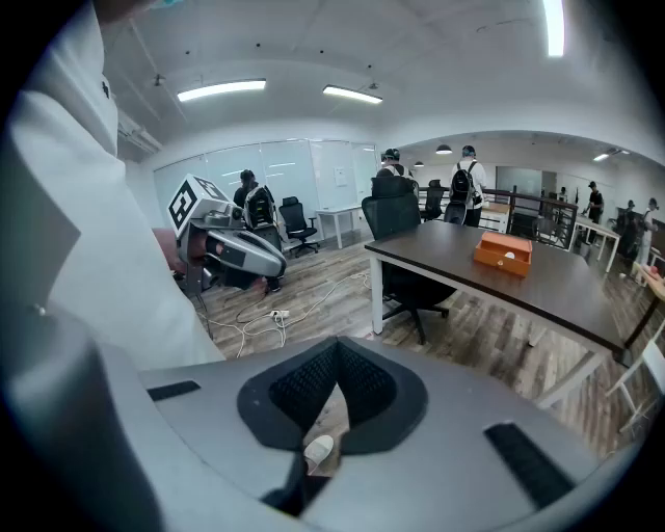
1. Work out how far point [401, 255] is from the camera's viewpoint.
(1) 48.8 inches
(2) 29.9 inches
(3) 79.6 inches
2
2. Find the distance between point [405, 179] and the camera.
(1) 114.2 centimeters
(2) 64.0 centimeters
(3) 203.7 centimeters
1
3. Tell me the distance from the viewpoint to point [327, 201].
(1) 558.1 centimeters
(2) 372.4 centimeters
2
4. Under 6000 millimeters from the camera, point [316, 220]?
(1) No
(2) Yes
2
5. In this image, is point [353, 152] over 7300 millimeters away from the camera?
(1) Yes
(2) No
2
